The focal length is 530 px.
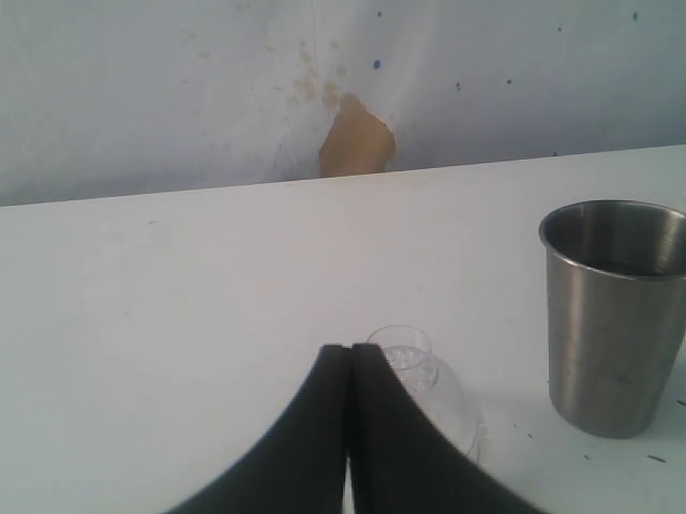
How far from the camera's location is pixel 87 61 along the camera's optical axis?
2.214ft

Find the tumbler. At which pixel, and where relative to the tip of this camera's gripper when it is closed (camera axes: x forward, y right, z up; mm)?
(616, 322), offset (156, 141, -14)

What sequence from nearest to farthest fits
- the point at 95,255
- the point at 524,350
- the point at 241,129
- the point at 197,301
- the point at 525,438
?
the point at 525,438
the point at 524,350
the point at 197,301
the point at 95,255
the point at 241,129

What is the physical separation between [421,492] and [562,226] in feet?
0.901

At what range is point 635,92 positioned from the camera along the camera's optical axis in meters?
0.709

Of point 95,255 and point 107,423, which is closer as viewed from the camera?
point 107,423

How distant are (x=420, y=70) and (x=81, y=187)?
506mm

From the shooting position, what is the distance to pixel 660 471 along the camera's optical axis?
0.980ft

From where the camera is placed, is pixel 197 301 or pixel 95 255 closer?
pixel 197 301

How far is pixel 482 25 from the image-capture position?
0.659 metres

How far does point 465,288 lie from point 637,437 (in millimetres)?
181

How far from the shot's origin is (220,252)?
22.63 inches

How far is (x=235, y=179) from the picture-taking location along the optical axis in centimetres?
76.4

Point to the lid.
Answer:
(429,369)

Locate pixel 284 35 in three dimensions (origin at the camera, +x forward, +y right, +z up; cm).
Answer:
(66.1, -7.1, 24.6)

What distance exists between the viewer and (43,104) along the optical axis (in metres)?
0.703

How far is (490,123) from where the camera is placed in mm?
728

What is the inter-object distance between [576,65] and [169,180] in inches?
22.57

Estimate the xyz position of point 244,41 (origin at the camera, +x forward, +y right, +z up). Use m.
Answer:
(0.664, -0.120, 0.240)
